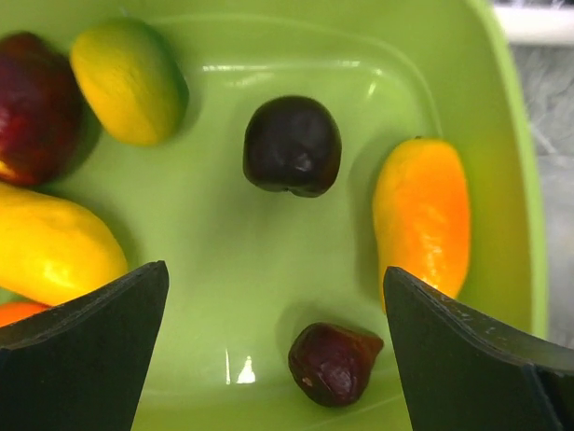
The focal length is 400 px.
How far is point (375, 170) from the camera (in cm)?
29.0
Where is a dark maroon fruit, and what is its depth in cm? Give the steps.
Location: (334, 352)
Opposite edges: (292, 347), (368, 378)
Span in pixels = √((368 - 292)² + (378 - 347)²) = 82 px
Actual span ≈ 5.0 cm
Depth = focal length · actual span / span in pixels = 400 · 5.0 / 82 = 24.4 cm
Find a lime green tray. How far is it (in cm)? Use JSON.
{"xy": [403, 61], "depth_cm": 28.2}
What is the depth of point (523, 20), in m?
0.28
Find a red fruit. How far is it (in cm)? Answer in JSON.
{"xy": [6, 117], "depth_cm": 21.7}
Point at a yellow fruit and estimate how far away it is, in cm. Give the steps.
Location: (30, 242)
Opposite edges: (15, 292), (47, 196)
Span in pixels = √((47 - 15)² + (292 - 196)²) = 101 px
Actual span ≈ 5.8 cm
Depth = focal length · actual span / span in pixels = 400 · 5.8 / 101 = 23.0 cm
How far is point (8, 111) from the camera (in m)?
0.22
